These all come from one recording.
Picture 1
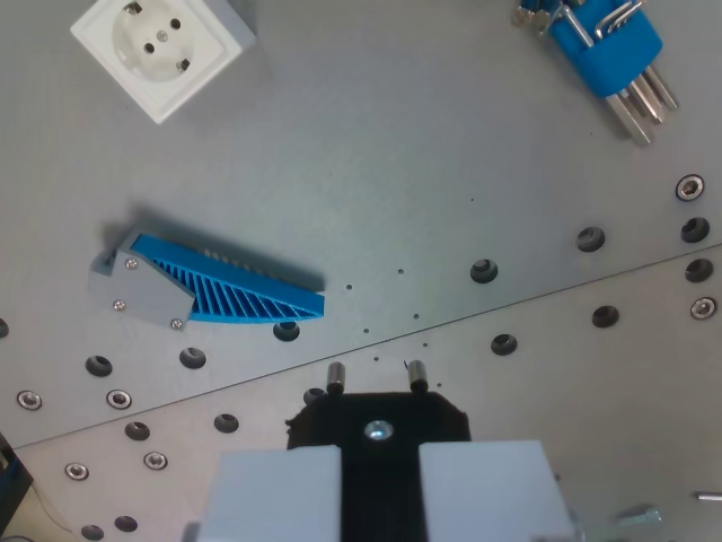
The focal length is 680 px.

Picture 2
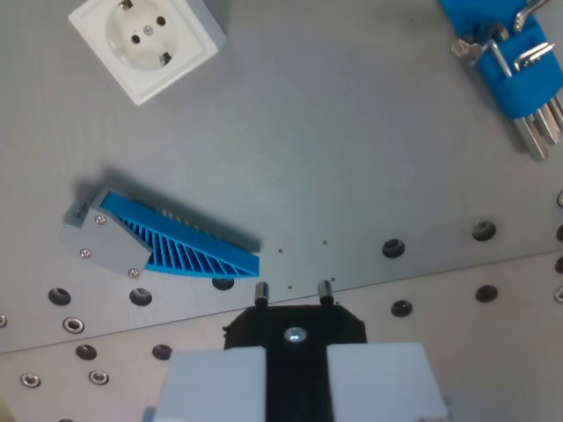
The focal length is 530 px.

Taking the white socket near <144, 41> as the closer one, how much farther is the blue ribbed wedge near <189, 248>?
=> 7 centimetres
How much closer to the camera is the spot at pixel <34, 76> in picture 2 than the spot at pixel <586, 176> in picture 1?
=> 7 centimetres
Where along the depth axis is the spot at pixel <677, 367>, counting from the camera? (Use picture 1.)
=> 50 centimetres
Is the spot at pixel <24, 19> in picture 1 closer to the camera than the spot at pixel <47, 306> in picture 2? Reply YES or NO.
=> YES
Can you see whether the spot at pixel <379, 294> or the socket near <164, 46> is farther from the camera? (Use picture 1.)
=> the spot at pixel <379, 294>
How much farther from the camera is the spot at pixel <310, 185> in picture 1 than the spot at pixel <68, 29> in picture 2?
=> 8 centimetres
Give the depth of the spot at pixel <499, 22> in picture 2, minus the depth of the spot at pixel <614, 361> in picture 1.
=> -16 centimetres
